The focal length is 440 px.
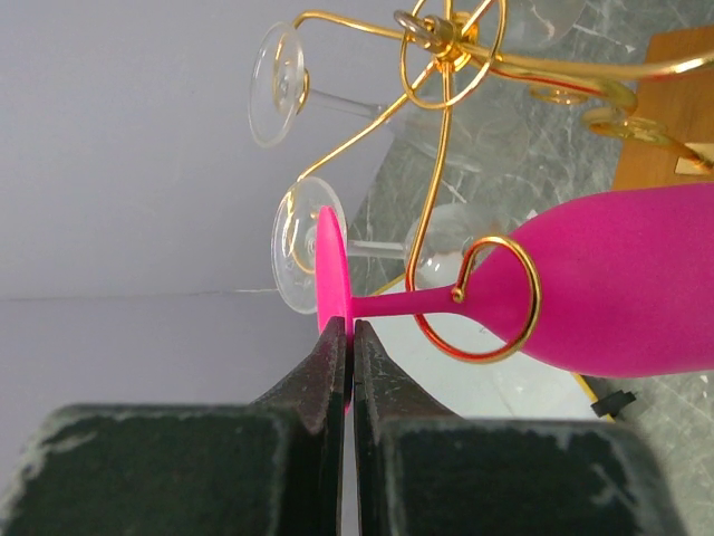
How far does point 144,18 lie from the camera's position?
1.419 feet

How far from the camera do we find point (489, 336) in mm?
473

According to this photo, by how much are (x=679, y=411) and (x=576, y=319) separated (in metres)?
0.32

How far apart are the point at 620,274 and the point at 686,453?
0.34 m

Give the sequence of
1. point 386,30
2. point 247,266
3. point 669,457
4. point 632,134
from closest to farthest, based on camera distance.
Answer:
point 386,30, point 632,134, point 669,457, point 247,266

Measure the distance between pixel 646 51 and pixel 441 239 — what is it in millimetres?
311

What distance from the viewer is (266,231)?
0.69 meters

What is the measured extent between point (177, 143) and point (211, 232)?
0.15m

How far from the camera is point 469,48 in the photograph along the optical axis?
0.580 feet

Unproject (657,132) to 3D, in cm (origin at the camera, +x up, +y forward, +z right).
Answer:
(9.7, 30.3, 21.2)

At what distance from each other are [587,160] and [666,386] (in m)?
0.23

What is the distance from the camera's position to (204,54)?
0.48m

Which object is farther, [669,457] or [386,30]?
[669,457]

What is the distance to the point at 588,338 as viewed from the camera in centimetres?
16.0

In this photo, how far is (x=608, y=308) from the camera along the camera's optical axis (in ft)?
0.50

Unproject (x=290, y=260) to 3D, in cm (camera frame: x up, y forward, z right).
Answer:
(0.6, 23.9, -3.6)

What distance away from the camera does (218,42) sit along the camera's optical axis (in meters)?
0.48

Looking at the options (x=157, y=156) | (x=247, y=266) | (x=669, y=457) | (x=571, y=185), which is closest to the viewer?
(x=669, y=457)

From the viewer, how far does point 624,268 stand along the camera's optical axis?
0.487 feet

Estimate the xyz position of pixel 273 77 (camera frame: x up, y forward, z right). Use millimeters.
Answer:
(116, 261, -49)

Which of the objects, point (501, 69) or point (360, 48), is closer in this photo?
point (501, 69)

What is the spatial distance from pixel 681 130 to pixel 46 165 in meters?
0.63

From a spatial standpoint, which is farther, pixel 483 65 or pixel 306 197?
pixel 306 197
